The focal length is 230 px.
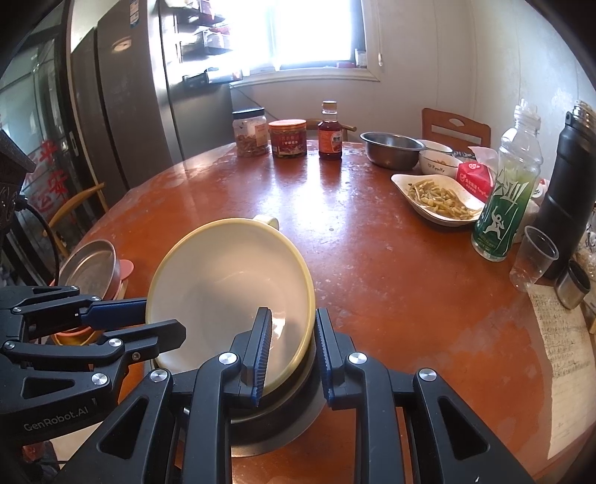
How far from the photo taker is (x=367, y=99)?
3.503ft

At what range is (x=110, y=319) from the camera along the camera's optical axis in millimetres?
108

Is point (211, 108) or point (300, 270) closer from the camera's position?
point (300, 270)

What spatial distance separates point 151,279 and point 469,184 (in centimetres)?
56.1

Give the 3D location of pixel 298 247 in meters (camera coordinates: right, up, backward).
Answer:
(0.006, 0.009, -0.297)

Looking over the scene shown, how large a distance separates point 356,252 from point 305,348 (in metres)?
0.198

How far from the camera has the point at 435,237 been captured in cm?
29.2

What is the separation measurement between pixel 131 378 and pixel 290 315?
7.30 inches

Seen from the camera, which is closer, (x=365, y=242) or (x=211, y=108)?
(x=365, y=242)

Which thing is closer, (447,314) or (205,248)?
(205,248)

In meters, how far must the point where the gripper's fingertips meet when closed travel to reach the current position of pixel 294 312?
0.005

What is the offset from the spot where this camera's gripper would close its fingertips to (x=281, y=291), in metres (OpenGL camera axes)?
(-0.010, 0.013, -0.016)

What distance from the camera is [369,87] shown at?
101.7 cm

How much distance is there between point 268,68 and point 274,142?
1017mm

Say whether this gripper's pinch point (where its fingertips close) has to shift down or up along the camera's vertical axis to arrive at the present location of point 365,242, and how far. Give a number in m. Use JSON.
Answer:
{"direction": "up", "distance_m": 0.052}

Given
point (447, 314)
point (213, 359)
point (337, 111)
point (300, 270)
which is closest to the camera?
point (213, 359)

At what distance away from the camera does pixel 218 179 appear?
505mm

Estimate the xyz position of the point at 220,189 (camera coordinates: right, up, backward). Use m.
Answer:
(-0.155, 0.137, -0.455)

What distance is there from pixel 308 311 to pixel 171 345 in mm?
84

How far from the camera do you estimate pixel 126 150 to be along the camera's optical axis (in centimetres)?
91.4

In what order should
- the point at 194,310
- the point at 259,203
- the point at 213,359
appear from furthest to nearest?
the point at 259,203 → the point at 194,310 → the point at 213,359

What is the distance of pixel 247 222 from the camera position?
0.146m

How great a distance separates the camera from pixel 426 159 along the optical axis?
0.397 m

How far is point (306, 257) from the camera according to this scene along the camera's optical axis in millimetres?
282

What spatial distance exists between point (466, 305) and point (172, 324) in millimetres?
280

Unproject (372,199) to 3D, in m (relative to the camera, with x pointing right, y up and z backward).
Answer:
(0.138, 0.097, -0.381)

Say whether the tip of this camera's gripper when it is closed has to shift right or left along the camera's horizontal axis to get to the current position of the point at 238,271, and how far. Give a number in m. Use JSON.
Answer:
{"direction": "left", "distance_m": 0.041}
